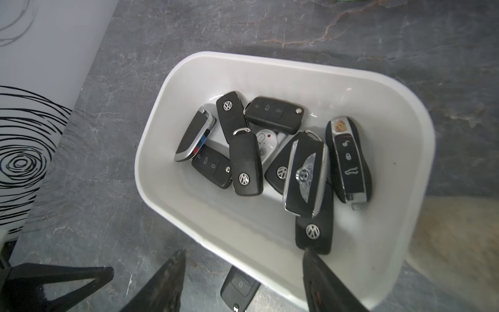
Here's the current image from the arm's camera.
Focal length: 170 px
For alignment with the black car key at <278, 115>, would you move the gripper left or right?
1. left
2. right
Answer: 2. right
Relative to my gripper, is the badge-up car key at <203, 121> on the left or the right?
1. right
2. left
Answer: 2. left
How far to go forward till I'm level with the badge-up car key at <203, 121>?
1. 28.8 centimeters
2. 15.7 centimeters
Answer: 2. 15.7 centimeters
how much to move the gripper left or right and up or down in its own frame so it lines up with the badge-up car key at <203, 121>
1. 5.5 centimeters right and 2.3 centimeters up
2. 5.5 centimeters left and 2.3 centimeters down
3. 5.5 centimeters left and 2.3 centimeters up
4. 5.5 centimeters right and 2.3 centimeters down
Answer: 3. 5.5 centimeters left and 2.3 centimeters up
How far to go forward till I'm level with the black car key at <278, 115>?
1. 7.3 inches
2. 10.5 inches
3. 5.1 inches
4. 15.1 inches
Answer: 3. 5.1 inches
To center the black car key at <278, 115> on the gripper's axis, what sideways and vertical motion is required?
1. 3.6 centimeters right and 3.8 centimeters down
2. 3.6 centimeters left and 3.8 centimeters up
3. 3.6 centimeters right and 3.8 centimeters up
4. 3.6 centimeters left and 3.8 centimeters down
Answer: 3. 3.6 centimeters right and 3.8 centimeters up
